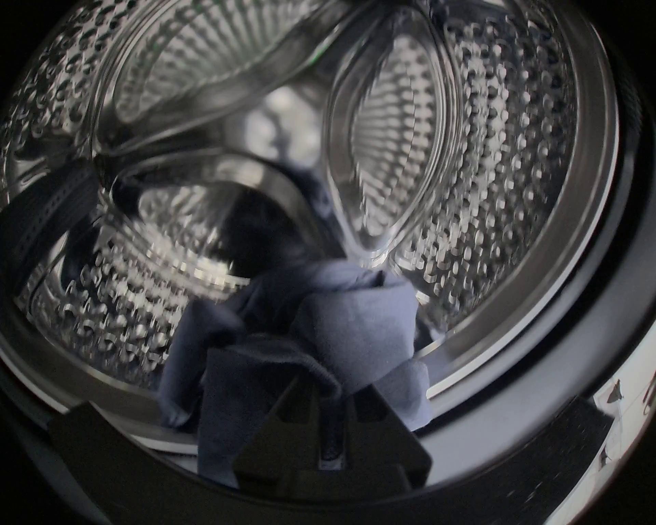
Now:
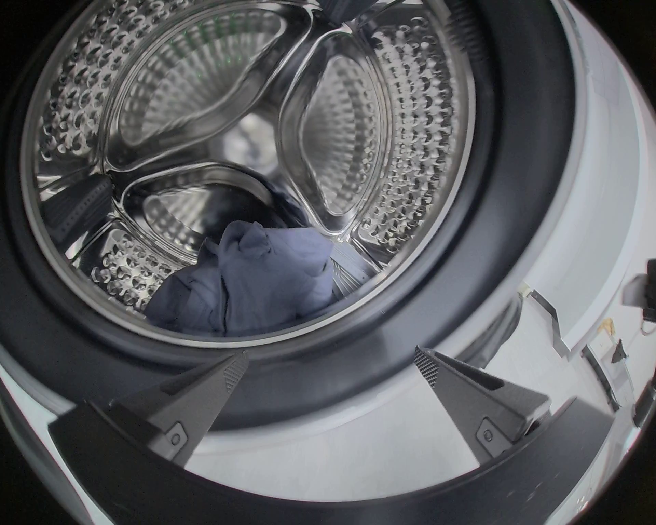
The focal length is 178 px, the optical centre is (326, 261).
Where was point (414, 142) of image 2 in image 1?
[483, 161]
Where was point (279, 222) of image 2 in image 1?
[306, 236]
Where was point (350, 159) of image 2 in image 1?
[398, 164]
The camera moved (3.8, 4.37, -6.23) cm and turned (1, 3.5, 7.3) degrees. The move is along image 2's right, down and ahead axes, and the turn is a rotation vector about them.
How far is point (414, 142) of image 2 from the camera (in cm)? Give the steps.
In image 1: (483, 161)
Lens distortion: too large to triangulate
Estimated depth ≈ 25.2 cm
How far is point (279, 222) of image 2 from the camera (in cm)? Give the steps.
In image 1: (306, 236)
Lens distortion: small
With the camera's turn undone = (306, 236) rotated by (-1, -3.5, -7.3) degrees = (292, 242)
Parallax in y = 242 - 222 = 20 px
Pixels from centre = 242 - 261 = -19 px
Depth = (focal length × move down - pixels from centre × move ahead) / parallax = (178 × 4.37 - (-19) × (-6.23)) / 20 = (777.86 - 118.37) / 20 = 659.49 / 20 = 33.0 cm
